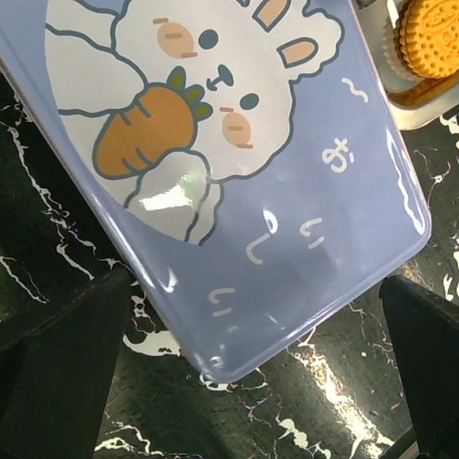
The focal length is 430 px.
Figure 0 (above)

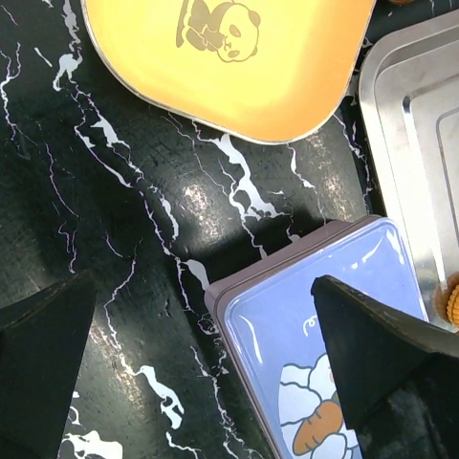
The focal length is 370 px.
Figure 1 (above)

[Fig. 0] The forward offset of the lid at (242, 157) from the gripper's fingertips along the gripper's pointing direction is 3.6 cm.
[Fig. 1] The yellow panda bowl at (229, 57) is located 14.0 cm from the end effector's fingertips.
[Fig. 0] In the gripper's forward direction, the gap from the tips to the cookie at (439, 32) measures 15.3 cm.
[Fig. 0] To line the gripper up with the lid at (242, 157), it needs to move 0.6 cm to the left.
